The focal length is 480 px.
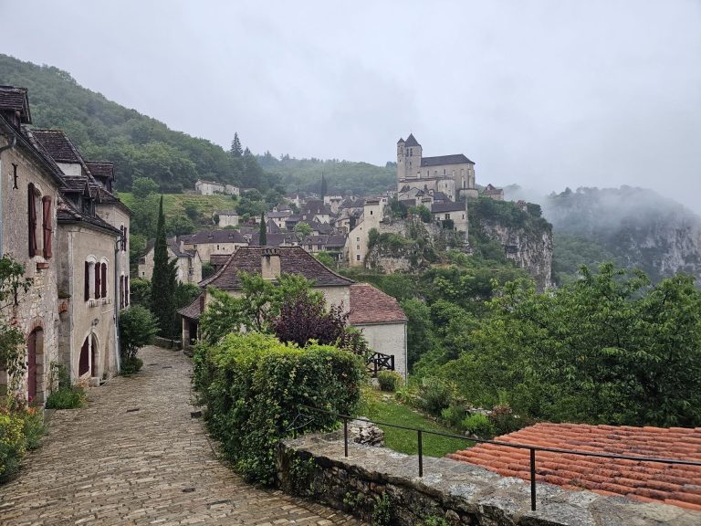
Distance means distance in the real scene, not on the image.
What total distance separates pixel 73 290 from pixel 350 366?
1271cm

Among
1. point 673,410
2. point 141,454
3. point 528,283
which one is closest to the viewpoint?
point 141,454

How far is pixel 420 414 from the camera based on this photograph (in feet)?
54.0

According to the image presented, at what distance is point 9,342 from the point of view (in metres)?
9.76

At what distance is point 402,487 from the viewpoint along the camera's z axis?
539 centimetres

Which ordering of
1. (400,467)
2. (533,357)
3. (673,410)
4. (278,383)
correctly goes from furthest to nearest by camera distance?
(533,357)
(673,410)
(278,383)
(400,467)

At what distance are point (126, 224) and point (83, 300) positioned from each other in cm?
999

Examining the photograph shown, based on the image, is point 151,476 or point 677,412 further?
point 677,412

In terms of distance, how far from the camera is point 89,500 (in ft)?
22.9

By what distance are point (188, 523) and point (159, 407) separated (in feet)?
32.2

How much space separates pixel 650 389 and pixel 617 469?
7.75m

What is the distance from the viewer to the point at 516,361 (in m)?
16.0

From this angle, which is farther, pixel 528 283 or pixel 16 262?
pixel 528 283

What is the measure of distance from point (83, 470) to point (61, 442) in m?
3.12

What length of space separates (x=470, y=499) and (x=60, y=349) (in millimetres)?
15979

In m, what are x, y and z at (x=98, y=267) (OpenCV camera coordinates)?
(-10.30, 0.17, 19.66)

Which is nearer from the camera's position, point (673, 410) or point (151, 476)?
point (151, 476)

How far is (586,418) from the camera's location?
12219 mm

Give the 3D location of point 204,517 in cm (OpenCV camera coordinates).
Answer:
(-186, 324, 614)

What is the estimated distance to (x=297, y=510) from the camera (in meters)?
6.42

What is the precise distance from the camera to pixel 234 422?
9008mm

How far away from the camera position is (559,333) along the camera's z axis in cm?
1461

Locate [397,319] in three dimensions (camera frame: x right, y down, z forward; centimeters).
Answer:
(287, 342, 2938)
